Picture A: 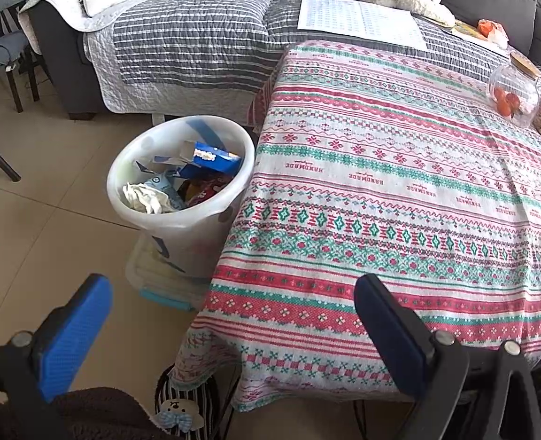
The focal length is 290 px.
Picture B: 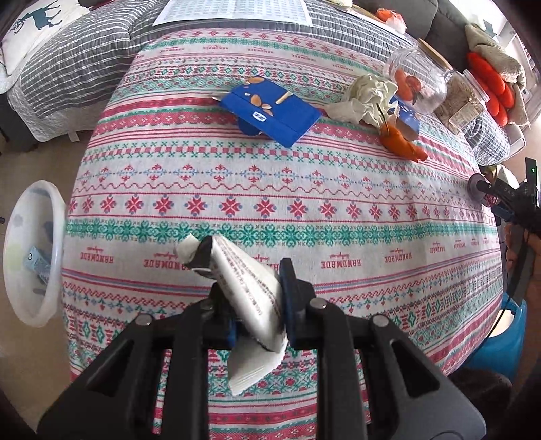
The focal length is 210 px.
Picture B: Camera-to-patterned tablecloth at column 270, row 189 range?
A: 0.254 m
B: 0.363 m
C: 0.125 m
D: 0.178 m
D
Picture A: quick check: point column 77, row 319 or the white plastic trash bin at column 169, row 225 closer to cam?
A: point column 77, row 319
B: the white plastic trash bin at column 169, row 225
A
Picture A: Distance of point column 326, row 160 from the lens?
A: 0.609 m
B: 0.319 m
B
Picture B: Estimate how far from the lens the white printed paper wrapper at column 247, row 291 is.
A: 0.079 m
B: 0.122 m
A
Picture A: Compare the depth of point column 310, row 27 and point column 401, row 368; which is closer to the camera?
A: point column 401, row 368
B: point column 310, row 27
A
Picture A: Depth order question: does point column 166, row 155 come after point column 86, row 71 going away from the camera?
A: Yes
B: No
B
